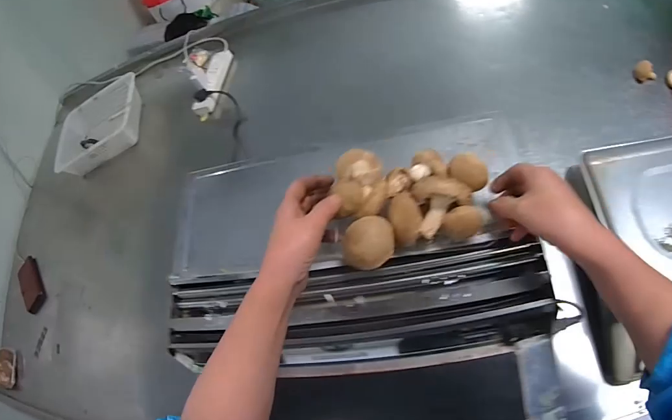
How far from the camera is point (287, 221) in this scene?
0.39m

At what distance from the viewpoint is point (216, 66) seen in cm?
95.2

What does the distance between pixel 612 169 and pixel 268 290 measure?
1.553 ft

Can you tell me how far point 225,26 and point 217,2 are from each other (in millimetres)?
809

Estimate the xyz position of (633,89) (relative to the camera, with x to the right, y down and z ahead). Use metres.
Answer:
(0.602, -0.248, 0.622)

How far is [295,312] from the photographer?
1.458ft

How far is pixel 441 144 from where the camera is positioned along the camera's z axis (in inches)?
19.68

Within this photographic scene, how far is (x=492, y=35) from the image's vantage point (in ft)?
2.68

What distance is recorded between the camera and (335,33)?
93.7 centimetres

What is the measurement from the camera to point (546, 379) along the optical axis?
0.39 metres

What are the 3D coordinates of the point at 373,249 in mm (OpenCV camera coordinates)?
(37, 39, 396)

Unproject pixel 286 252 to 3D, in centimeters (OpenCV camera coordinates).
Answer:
(-4.6, 3.9, 36.3)

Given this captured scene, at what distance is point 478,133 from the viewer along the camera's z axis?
48.9cm

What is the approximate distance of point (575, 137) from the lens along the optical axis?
2.024 ft

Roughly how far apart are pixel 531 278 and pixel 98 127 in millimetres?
1176
